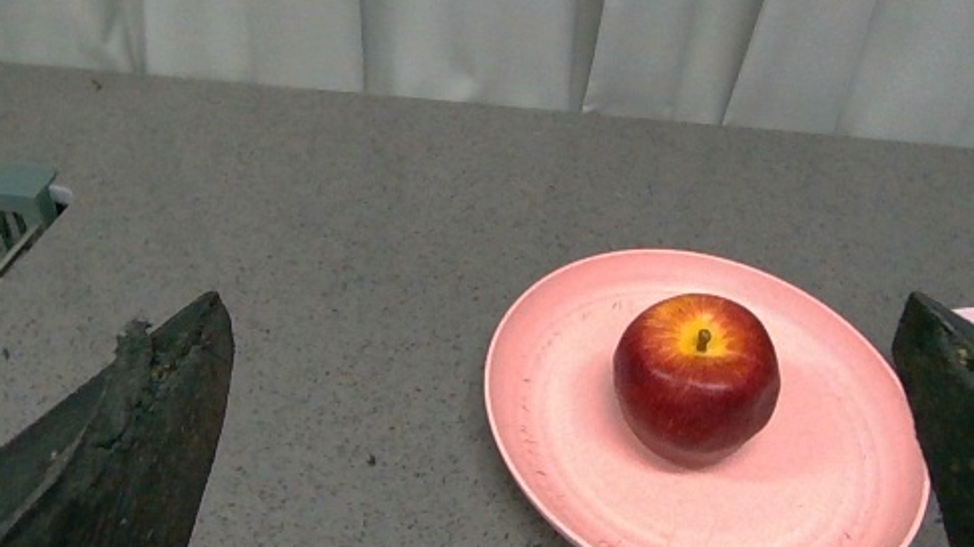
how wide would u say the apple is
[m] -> Roughly 0.082 meters
